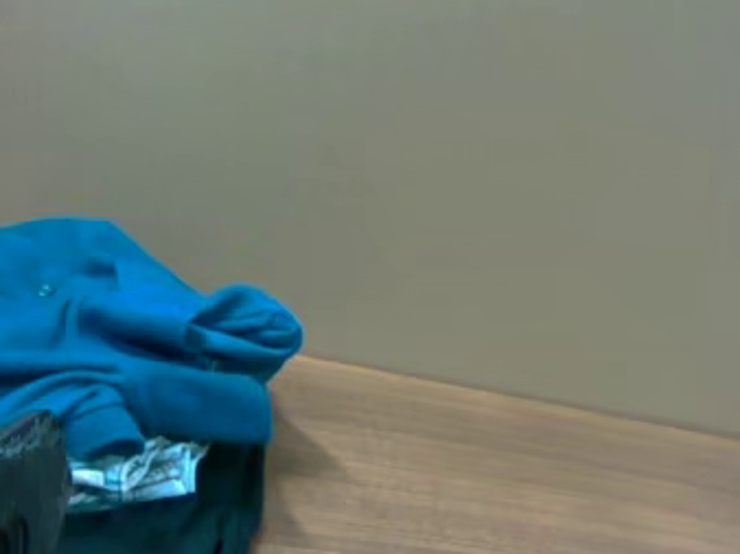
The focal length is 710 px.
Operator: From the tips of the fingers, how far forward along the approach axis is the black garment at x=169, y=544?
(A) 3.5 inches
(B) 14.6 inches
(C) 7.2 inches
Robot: C
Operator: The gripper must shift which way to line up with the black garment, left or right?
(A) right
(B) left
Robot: B
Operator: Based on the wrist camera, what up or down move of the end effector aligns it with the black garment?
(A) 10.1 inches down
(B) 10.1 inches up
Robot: A
